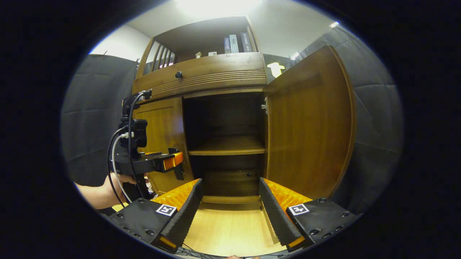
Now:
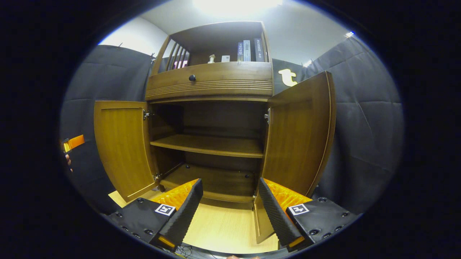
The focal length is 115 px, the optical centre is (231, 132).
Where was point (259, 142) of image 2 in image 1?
[257, 137]
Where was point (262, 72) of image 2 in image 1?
[252, 62]
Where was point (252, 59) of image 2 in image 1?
[240, 51]
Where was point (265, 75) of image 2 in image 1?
[257, 65]
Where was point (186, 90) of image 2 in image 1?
[173, 88]
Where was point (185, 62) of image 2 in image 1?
[170, 63]
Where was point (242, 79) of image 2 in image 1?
[233, 71]
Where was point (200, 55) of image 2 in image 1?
[185, 54]
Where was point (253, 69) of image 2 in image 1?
[243, 59]
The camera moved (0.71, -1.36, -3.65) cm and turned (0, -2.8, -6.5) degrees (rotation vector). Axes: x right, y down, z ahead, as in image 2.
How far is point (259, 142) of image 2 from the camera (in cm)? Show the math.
Match in image 1: (257, 137)
Lens distortion: small
Without the rotation = (257, 137) rotated by (0, 2.8, 6.5) degrees = (262, 140)
Disparity in x = 262 - 259 = 3 px, too small to triangulate
Depth ≈ 56.7 cm
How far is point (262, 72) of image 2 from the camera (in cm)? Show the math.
Match in image 1: (252, 62)
Lens distortion: too large to triangulate
Depth ≈ 33.0 cm
